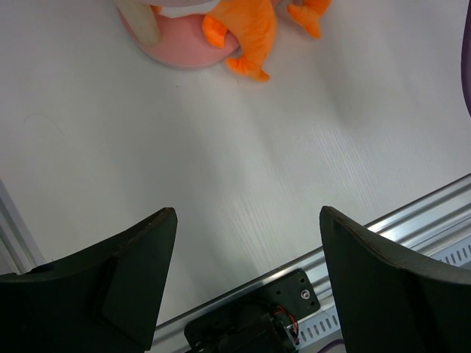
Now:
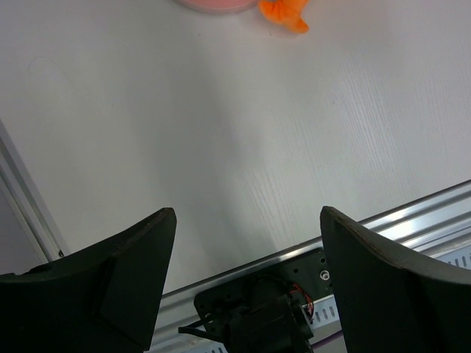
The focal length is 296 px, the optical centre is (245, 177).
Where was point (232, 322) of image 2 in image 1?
[221, 344]
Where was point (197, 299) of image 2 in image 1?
[187, 328]
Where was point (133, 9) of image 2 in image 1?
[117, 69]
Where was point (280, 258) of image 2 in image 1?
[263, 281]
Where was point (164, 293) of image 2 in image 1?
[155, 325]
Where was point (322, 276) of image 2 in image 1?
[303, 295]
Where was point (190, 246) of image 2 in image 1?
[178, 277]
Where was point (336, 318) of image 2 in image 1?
[323, 334]
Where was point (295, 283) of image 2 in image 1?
[278, 305]
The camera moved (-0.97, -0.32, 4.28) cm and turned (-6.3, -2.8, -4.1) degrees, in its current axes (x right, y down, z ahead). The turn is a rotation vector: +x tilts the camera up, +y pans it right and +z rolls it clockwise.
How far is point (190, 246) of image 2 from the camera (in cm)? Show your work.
In image 1: (178, 277)
Lens distortion: small
With the camera's turn undone = (178, 277) rotated by (6.3, 2.8, 4.1) degrees = (189, 237)
Disparity in y = 237 - 246 = -9 px, too small to triangulate
Estimated depth ≈ 40.2 cm
